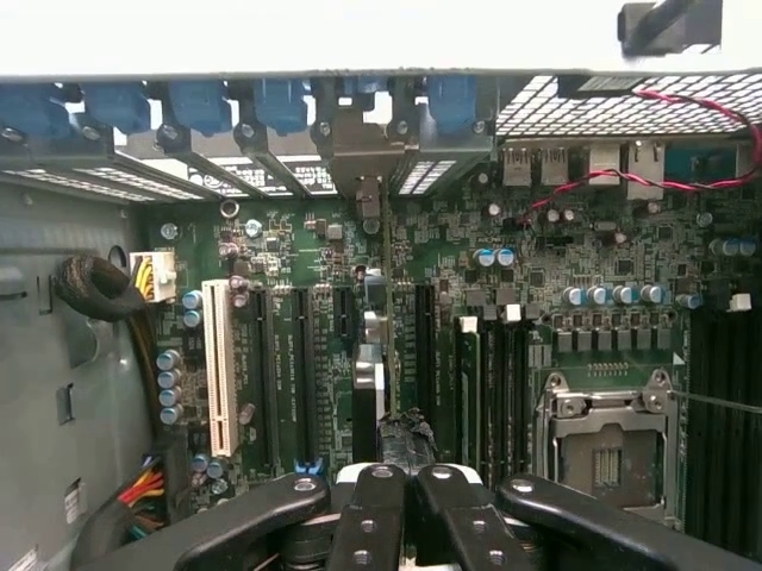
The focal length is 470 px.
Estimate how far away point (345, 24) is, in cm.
8.2
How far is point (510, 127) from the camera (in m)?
0.19
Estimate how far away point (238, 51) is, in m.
0.08
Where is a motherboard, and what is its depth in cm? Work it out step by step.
Location: (532, 330)
Opposite edges: (157, 328), (690, 348)
Span in the image = √((690 − 157)² + (348 − 328)²) = 533 px
Real span ≈ 27.5 cm
Depth = focal length × real span ÷ span in the image = 470 × 27.5 ÷ 533 = 24.2 cm
